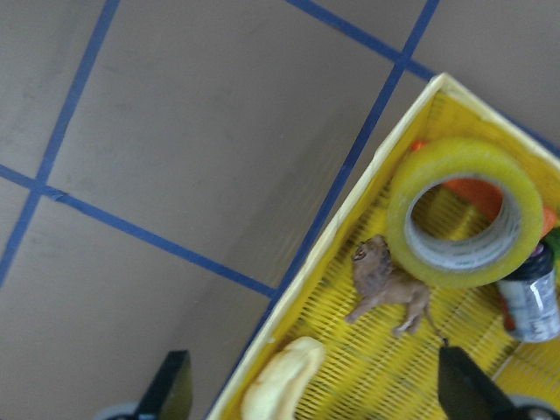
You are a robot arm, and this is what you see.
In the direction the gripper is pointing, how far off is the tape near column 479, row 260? 0.161 metres ahead.
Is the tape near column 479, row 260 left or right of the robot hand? That's right.
